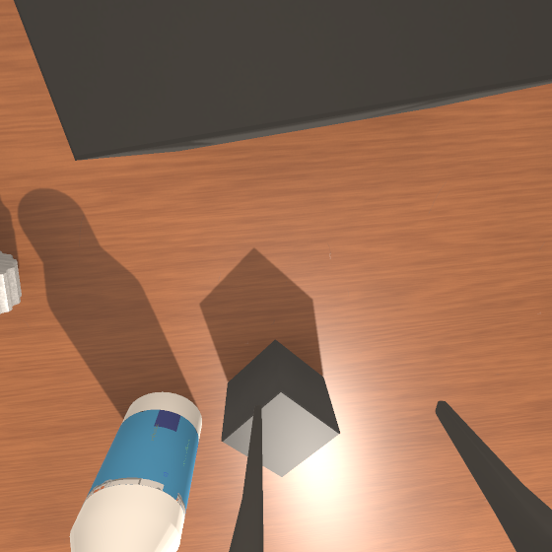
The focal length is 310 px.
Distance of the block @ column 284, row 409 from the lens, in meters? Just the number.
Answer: 0.161
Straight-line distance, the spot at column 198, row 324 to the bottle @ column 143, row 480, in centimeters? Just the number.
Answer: 8.2
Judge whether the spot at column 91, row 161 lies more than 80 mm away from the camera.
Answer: yep
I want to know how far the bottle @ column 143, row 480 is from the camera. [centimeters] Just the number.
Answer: 15.5
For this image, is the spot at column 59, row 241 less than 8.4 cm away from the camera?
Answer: nope
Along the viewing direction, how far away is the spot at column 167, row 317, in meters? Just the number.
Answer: 0.187
